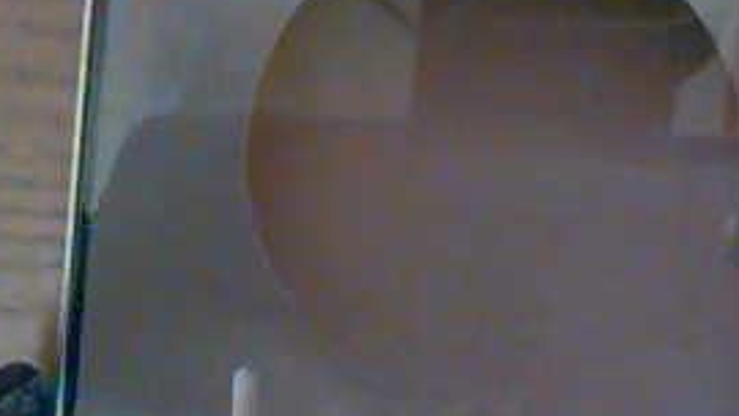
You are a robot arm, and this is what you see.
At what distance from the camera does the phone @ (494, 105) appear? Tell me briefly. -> Roughly 3.4 in from the viewpoint.
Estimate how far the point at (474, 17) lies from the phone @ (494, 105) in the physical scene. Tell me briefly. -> Looks like 0.3 in.
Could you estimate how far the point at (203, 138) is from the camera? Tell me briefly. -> Maybe 3.6 in.
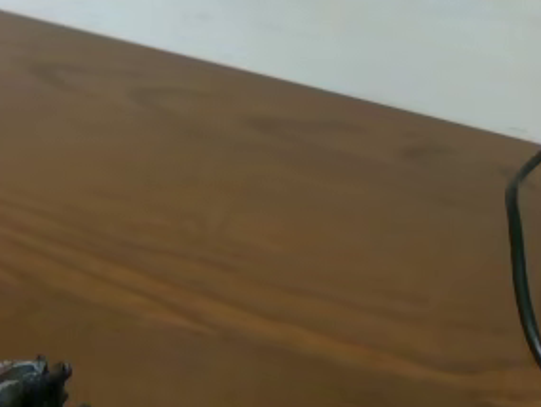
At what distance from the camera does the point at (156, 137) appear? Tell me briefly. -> Roughly 19.1 in from the viewpoint.
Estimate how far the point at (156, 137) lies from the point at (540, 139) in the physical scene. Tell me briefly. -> Looks like 14.7 in.
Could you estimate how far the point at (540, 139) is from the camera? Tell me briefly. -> Maybe 23.4 in.
